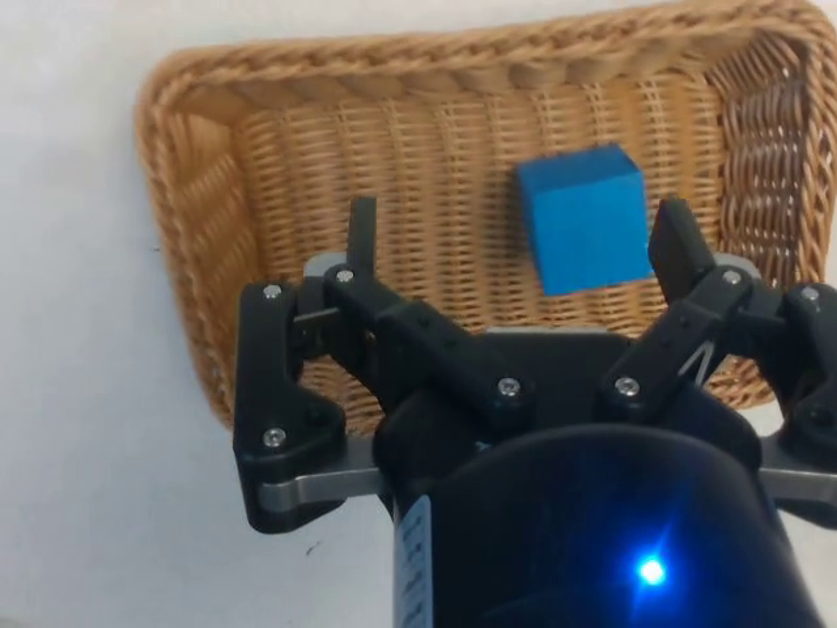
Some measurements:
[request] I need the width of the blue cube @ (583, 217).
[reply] About 0.052 metres, judging by the image.
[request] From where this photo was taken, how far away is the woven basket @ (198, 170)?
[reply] 0.357 metres or so.
